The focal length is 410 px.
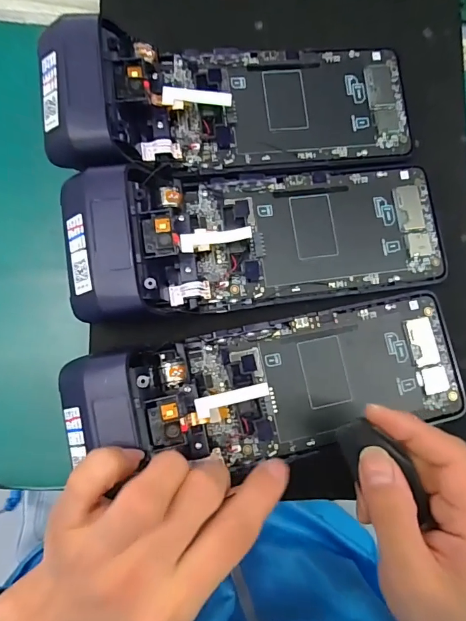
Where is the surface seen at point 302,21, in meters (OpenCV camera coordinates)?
(0.050, -0.209, 0.299)

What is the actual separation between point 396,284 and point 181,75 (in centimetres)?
18.7

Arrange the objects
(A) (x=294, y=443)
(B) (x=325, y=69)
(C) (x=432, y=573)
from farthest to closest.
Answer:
1. (B) (x=325, y=69)
2. (A) (x=294, y=443)
3. (C) (x=432, y=573)

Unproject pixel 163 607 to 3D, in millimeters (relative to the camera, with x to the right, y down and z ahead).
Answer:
(-27, 115, 160)

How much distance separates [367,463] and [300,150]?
0.187 m

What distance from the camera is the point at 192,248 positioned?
0.757ft

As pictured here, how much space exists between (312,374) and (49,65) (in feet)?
0.730

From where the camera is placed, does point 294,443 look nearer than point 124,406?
No

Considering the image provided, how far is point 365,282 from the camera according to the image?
256 millimetres

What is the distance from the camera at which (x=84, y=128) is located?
21.0cm

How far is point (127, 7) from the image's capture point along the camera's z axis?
0.281 meters

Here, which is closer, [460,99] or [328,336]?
[328,336]

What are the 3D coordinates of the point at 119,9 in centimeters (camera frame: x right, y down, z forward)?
(-7.7, -20.4, 27.9)

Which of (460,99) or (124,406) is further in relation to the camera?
(460,99)

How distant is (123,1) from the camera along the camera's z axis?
0.279 meters

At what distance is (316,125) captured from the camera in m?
0.265

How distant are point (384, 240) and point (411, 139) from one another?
2.87 inches

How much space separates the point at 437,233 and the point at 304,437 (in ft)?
0.507

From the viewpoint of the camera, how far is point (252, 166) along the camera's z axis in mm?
258

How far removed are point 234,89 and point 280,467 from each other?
22.5 cm

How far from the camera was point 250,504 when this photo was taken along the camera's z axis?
177mm

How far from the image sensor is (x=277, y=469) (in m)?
0.196

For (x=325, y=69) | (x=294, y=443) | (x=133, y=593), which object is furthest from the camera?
(x=325, y=69)
